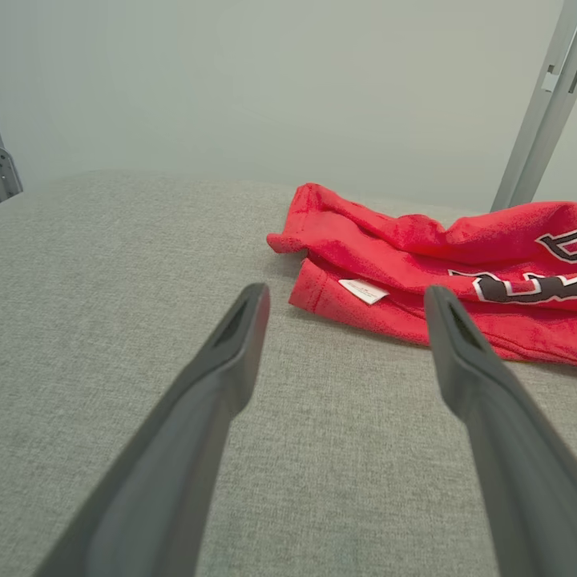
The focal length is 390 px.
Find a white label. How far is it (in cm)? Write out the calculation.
Pixel: (363, 290)
Edges: (339, 280), (380, 299)
Size in pixels = √((380 − 339)² + (299 − 280)²) = 45 px
Actual size ≈ 2.9 cm
Depth = focal length × actual size / size in pixels = 390 × 2.9 / 45 = 25.1 cm
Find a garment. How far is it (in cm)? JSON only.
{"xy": [540, 288], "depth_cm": 23.9}
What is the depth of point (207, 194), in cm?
40.2
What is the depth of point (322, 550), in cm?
15.8
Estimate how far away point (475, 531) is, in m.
0.167
